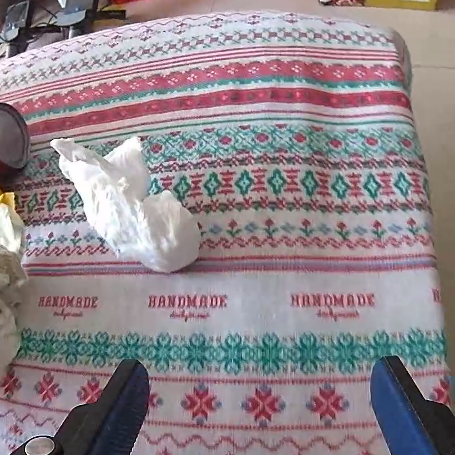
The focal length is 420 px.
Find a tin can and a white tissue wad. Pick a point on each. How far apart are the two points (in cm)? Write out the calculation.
Tin can: at (5, 145), depth ≈ 23.7 cm
White tissue wad: at (133, 206), depth ≈ 17.9 cm
Difference across the image ≈ 12.9 cm
Depth difference = 23.7 - 17.9 = 5.8 cm
Straight-line distance = √(difference across the image² + depth difference²) = √(12.9² + 5.8²) = 14.1 cm
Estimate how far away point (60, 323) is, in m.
0.202
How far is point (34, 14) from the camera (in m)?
0.832
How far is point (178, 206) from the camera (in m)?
0.185
